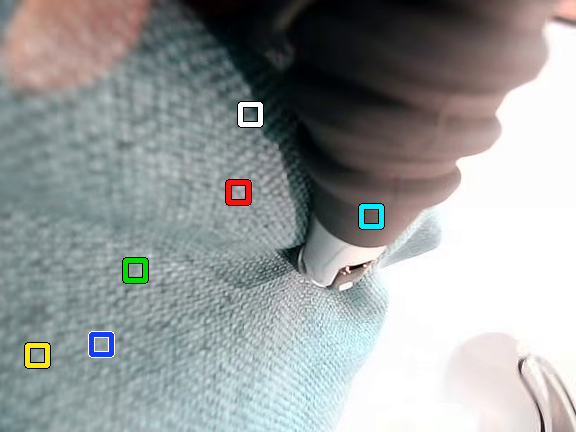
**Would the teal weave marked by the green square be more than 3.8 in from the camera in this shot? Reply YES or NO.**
NO

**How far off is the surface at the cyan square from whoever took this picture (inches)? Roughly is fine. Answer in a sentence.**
It's roughly 3 in from the lens.

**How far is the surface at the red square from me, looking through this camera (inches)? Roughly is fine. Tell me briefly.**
Somewhere near 3 in.

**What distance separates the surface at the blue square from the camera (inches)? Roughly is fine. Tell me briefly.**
Approximately 3 in.

